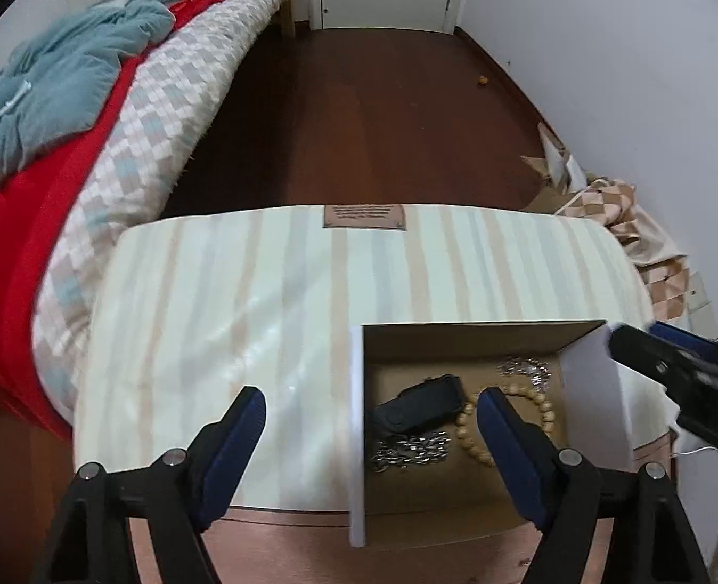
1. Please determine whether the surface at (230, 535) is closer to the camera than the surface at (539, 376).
yes
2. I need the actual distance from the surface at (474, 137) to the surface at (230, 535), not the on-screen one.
49.2 inches
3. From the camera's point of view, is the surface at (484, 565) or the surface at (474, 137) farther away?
the surface at (474, 137)
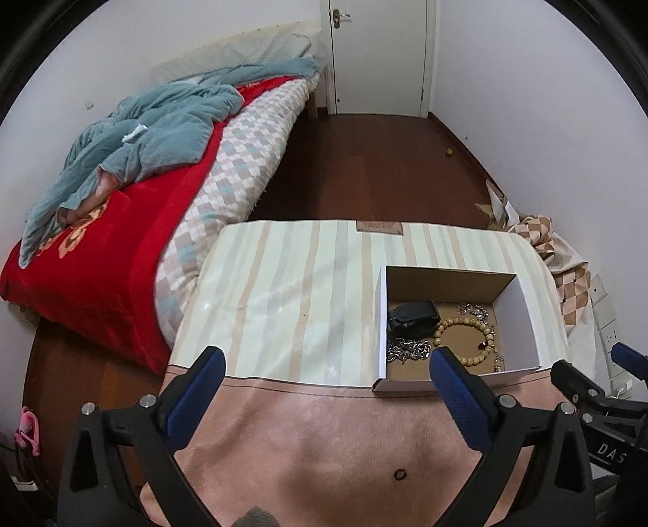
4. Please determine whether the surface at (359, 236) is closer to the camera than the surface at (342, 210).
yes
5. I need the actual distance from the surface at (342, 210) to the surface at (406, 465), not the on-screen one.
39.9 inches
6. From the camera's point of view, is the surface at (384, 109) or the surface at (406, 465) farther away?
the surface at (384, 109)
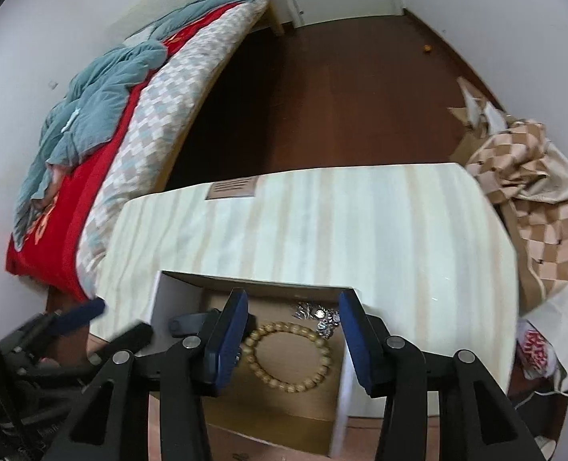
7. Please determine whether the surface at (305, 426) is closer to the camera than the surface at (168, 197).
yes
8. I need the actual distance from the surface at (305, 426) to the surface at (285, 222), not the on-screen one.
8.0 inches
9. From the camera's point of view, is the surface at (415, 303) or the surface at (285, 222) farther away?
the surface at (285, 222)
